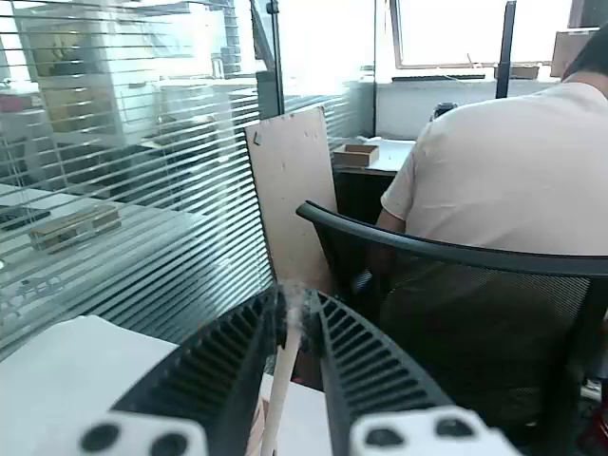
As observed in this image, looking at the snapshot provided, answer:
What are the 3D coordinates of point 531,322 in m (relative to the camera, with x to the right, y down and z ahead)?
(0.355, 0.153, 0.700)

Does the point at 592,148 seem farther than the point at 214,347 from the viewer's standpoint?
Yes

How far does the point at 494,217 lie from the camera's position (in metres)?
0.729

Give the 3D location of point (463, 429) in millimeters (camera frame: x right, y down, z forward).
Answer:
(26, 35, 76)

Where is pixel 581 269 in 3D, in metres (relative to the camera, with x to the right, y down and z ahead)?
(0.351, 0.053, 0.561)

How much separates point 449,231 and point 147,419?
0.748m

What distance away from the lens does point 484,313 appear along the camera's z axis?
0.719 m

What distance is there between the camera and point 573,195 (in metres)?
0.688

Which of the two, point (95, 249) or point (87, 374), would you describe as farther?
point (95, 249)

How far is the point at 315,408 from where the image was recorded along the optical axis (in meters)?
0.543

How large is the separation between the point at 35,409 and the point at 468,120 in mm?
807

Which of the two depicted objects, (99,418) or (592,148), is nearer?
(99,418)

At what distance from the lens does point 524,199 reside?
71.0cm

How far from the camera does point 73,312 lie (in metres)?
0.843

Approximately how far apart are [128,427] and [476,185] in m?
0.746

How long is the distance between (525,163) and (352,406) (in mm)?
724

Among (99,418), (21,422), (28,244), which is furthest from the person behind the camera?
(28,244)

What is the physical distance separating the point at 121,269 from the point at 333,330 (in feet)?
3.044

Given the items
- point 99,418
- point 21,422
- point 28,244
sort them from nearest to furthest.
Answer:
1. point 99,418
2. point 21,422
3. point 28,244

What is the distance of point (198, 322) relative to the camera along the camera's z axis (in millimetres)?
1157

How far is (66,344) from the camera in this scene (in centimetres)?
69.0

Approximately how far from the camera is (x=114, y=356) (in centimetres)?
65.4

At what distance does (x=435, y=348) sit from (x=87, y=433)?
31.42 inches
